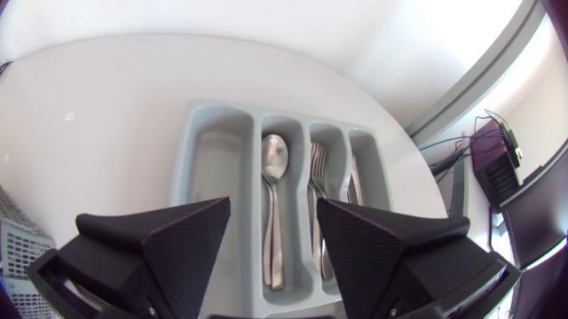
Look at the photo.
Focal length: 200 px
direct distance the spoon at (272, 159)–the surface at (408, 50) - 21.6 in
straight-line distance the surface at (420, 175) to the surface at (437, 203) - 3.7 in
lens-to-spoon at (272, 159) distance - 10.5 in
more distant of the surface at (437, 203) / the surface at (326, 164) - the surface at (437, 203)
the surface at (324, 186) vs the surface at (397, 200) nearer - the surface at (324, 186)
depth offset the surface at (420, 175) relative to the surface at (288, 196) - 5.1 in
the surface at (408, 50) depth from viewpoint - 18.2 in
range the surface at (324, 186) to the surface at (288, 196) - 2.3 in
